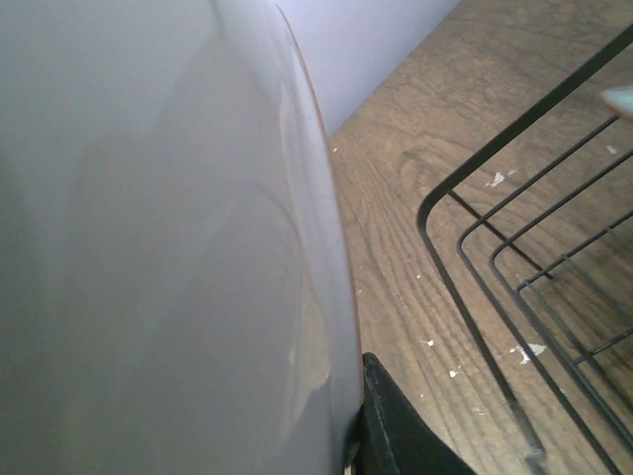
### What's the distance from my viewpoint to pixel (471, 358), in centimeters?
29 cm

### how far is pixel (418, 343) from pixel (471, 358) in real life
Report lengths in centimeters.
5 cm

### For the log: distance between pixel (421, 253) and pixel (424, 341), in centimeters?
9 cm

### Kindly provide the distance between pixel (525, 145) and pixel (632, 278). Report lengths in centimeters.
16 cm

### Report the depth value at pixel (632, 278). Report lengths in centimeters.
24 cm

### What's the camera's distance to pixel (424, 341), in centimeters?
32 cm

